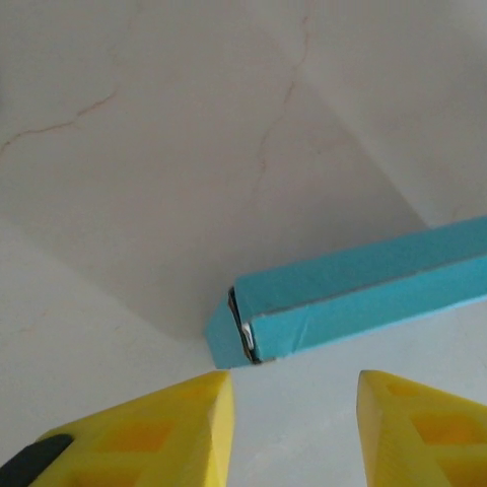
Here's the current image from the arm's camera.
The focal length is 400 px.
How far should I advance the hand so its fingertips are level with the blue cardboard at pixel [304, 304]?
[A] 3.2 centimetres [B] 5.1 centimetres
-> B
